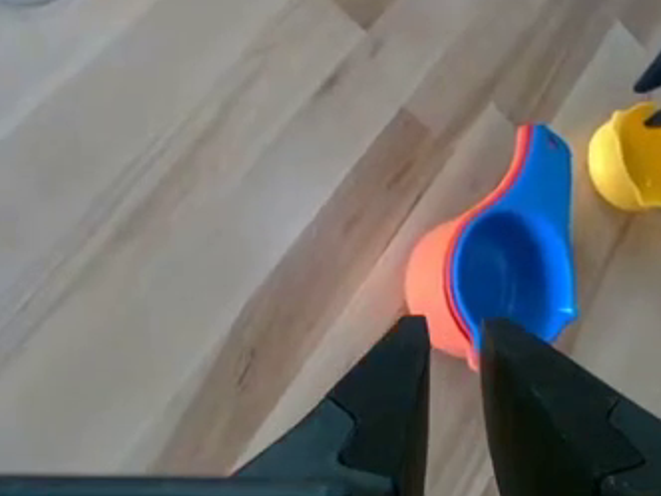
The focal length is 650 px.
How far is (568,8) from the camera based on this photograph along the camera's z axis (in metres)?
0.454

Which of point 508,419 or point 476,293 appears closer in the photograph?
point 508,419

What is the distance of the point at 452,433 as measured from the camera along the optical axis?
0.370 metres

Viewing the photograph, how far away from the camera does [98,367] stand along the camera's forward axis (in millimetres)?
310

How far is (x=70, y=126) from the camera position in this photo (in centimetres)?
32.1

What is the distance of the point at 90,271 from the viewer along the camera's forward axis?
1.033 ft

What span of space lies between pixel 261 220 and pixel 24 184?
4.37 inches

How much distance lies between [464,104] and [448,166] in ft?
0.147

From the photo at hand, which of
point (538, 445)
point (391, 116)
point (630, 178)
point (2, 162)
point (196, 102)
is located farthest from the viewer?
point (630, 178)

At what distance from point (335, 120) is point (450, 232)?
9.3cm

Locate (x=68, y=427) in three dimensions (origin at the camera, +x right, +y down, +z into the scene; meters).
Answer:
(-0.115, 0.080, 0.303)

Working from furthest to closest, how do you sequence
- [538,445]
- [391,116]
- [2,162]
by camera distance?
1. [391,116]
2. [2,162]
3. [538,445]

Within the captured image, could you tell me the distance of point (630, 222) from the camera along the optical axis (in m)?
0.446

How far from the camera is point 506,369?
0.086 m

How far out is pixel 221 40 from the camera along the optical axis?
13.95 inches

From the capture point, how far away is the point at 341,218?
0.365 m

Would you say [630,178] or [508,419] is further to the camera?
[630,178]

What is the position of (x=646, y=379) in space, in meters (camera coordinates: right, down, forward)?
(0.221, 0.092, 0.430)

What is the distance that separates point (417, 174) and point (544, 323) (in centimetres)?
11.6

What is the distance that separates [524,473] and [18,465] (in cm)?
27.3

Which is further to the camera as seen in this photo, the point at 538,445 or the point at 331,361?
the point at 331,361

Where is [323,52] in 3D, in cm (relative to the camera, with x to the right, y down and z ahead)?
(-0.3, -11.4, 37.5)

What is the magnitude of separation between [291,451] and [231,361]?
0.276m
